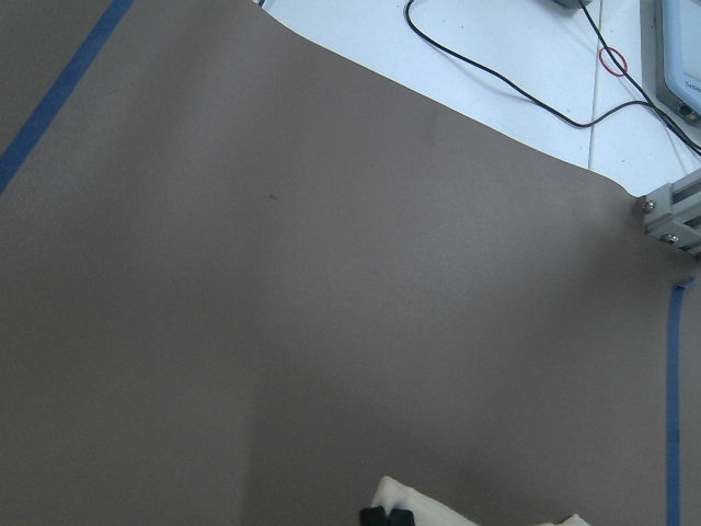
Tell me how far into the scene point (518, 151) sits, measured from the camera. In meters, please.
0.353 m
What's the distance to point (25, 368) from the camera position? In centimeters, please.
21.5 cm
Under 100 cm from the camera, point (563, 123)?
yes
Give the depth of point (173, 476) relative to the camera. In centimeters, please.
21.9 cm
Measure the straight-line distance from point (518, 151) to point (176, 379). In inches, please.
10.4 in
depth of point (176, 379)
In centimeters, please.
23.3 cm
